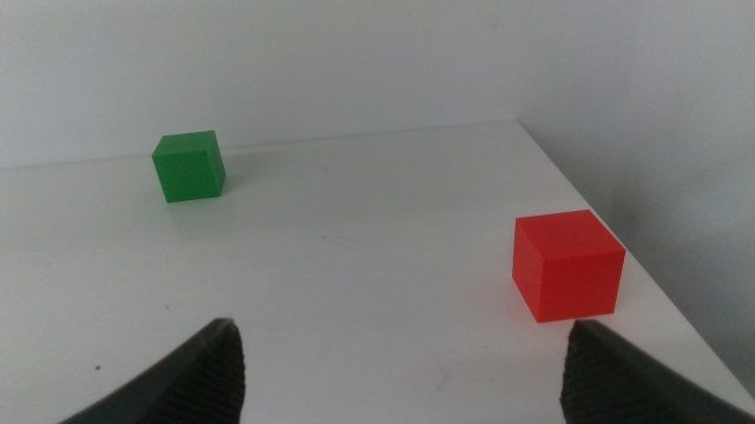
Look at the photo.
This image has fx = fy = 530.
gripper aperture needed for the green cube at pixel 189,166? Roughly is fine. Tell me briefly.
I'd put it at 6 centimetres.
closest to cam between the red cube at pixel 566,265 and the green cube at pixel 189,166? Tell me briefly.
I'd say the red cube.
